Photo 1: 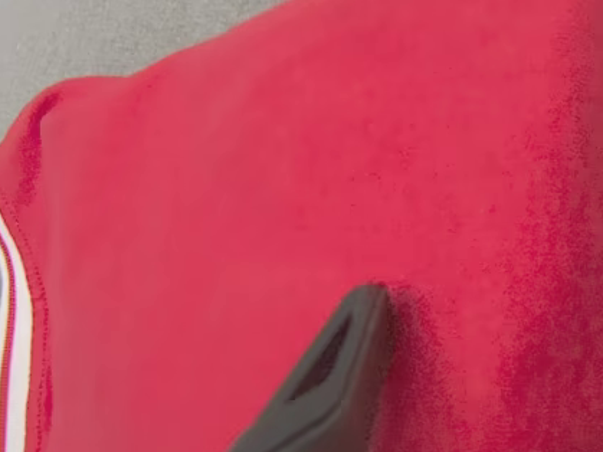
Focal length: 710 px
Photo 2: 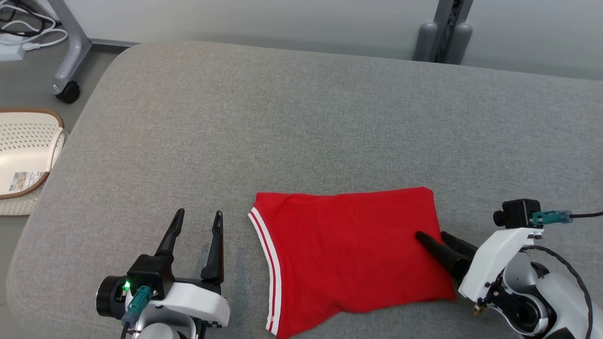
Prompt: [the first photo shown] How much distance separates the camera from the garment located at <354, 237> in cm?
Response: ~12.3 centimeters

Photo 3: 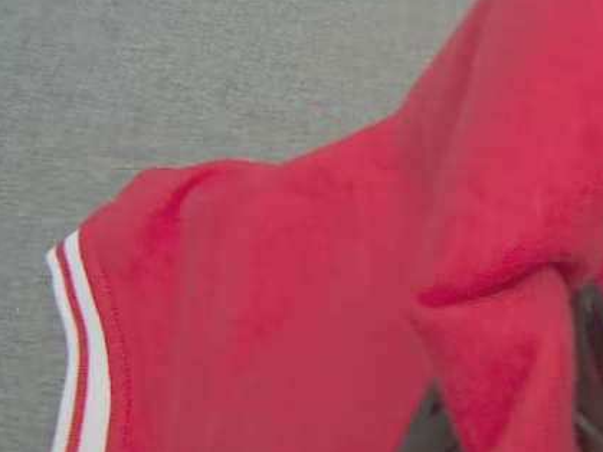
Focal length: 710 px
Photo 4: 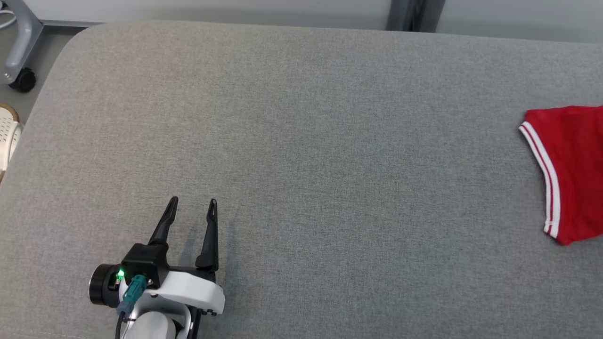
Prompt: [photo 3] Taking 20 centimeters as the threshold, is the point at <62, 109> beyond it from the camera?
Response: yes

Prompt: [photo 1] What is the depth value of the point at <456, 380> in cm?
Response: ~10.1 centimeters

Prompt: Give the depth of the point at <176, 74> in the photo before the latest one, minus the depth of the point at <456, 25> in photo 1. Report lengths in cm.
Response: 18.4 centimeters

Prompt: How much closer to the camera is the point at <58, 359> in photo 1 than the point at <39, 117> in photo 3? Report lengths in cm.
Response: 6.5 centimeters

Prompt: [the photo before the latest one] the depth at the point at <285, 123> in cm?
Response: ~27.8 centimeters

